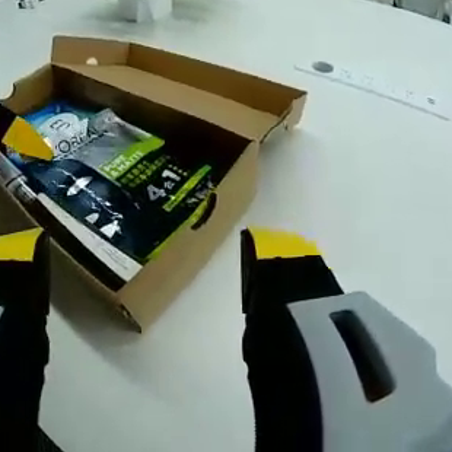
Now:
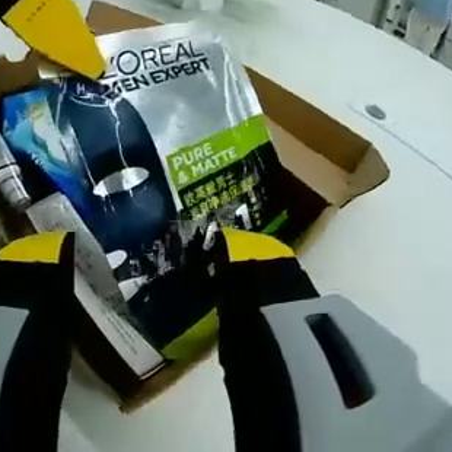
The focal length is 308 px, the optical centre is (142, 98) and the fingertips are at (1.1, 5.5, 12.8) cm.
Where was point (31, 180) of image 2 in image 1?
[34, 184]
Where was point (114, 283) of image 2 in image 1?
[98, 230]
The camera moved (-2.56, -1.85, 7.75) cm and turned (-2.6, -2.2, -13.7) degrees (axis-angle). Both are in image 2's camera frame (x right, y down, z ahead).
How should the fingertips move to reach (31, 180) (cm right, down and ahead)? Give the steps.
Match in image 1: (34, 184)
Lens distortion: noticeable, but triangulation still works here
Without the rotation = (34, 184) rotated by (2.6, 2.2, 13.7) degrees = (33, 142)
Parallax in y = 142 − 180 = -38 px
Pixels from centre = 142 − 98 = 44 px
Depth = (focal length × move down − pixels from centre × move ahead) / parallax = (308 × (-1.85) − 44 × 7.75) / (-38) = (-569.8 − 341) / (-38) = -910.8 / (-38) = 24.0 cm
Right of the camera ≈ -9.4 cm
Down from the camera ≈ 6.9 cm
From the fingertips = (right, down, depth) − fingertips = (-9.4, 6.9, 24.0) − (1.1, 5.5, 12.8) = (-10.5, 1.4, 11.2) cm
Would the fingertips close on that exact spot? no
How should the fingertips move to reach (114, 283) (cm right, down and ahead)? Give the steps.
Match in image 1: (98, 230)
Lens distortion: too large to triangulate
Depth ≈ 13.3 cm
Right of the camera ≈ -1.4 cm
Down from the camera ≈ 9.2 cm
From the fingertips = (right, down, depth) − fingertips = (-1.4, 9.2, 13.3) − (1.1, 5.5, 12.8) = (-2.5, 3.7, 0.5) cm
Would the fingertips close on that exact spot? no
